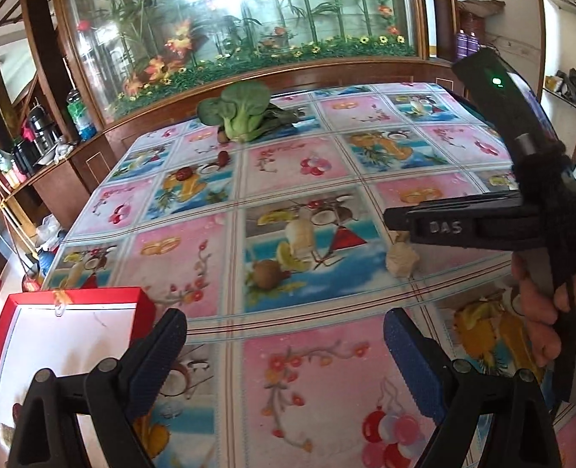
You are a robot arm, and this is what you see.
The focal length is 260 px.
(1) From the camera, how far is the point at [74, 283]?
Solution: 24.1 cm
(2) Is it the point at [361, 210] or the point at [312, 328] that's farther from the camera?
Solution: the point at [361, 210]
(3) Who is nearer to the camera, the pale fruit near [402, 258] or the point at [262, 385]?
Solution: the point at [262, 385]
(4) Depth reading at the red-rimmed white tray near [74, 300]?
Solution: 19.8 cm
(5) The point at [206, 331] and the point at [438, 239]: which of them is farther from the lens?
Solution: the point at [206, 331]
